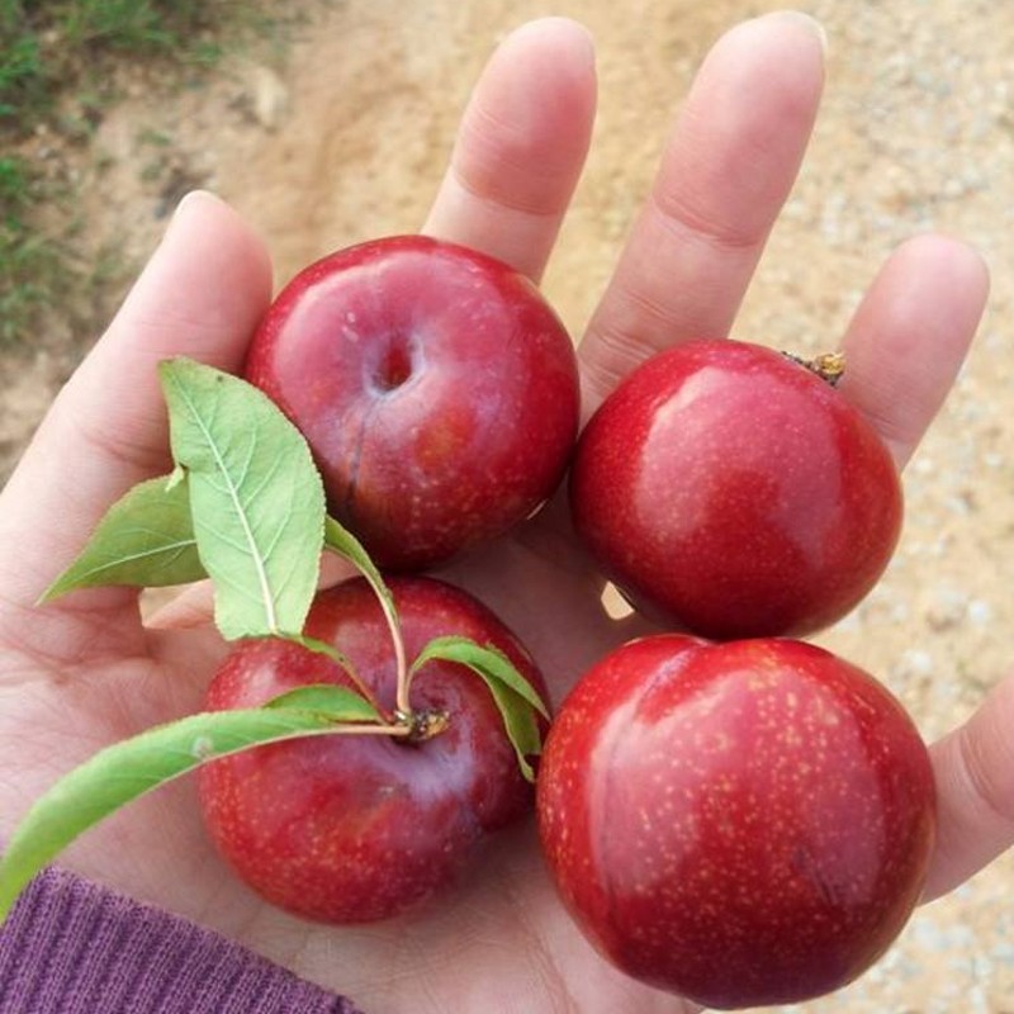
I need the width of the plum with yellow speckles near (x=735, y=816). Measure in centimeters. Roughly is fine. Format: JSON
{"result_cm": 4}
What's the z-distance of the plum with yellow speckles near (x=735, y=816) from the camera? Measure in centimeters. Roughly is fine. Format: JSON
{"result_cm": 25}
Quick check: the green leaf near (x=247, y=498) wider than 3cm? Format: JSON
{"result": false}
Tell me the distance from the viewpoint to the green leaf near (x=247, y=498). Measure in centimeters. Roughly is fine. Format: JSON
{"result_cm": 27}
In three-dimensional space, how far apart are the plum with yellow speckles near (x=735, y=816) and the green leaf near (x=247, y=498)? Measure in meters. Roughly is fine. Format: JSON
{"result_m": 0.07}
